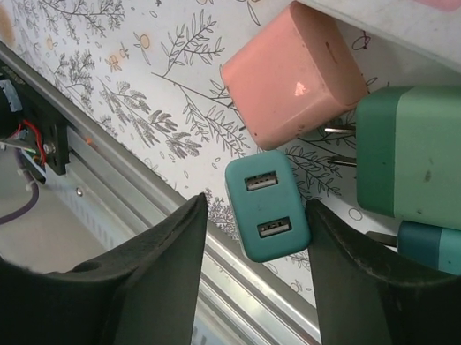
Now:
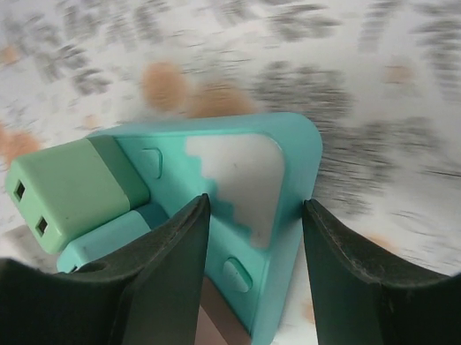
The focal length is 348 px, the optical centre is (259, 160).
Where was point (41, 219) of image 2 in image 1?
moved
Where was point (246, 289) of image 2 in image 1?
out of view
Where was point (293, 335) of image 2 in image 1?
out of view
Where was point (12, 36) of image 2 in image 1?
out of view
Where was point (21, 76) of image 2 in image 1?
out of view
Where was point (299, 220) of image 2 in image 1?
moved
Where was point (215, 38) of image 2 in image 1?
out of view
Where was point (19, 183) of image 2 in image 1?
moved
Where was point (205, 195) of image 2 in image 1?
moved
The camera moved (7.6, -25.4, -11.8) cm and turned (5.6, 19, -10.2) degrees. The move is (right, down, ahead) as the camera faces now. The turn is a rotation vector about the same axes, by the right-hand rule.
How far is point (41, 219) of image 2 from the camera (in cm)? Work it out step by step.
Match in image 1: it moved, so can't triangulate
Estimated depth ≈ 14.1 cm
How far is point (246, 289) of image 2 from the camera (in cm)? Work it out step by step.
Match in image 1: out of view, so can't triangulate
Estimated depth ≈ 15.1 cm
